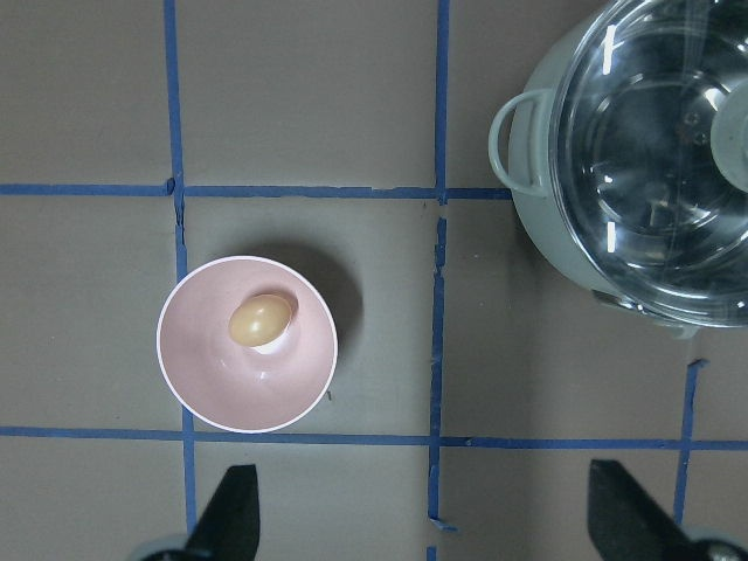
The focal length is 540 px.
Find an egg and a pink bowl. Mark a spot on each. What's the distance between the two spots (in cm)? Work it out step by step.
Egg: pixel (261, 320), depth ≈ 47.0 cm
Pink bowl: pixel (242, 390), depth ≈ 49.2 cm
Gap across the image ≈ 6.9 cm
Depth gap = 49.2 - 47.0 = 2.2 cm
Straight-line distance = √(gap across the image² + depth gap²) = √(6.9² + 2.2²) = 7.2 cm
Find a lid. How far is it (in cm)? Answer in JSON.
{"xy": [650, 117], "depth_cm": 43.2}
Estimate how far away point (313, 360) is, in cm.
48.4
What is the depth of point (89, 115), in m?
0.49
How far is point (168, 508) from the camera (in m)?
0.54
